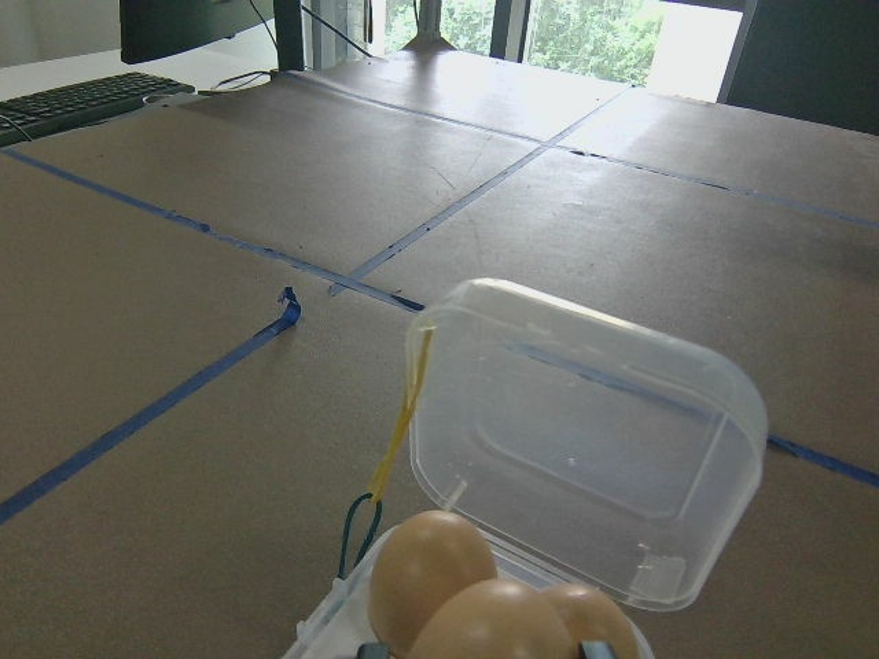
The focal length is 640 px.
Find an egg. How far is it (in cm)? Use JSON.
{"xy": [434, 555], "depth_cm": 19.8}
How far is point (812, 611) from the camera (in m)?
0.263
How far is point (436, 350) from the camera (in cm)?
20.1
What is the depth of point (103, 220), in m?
0.503
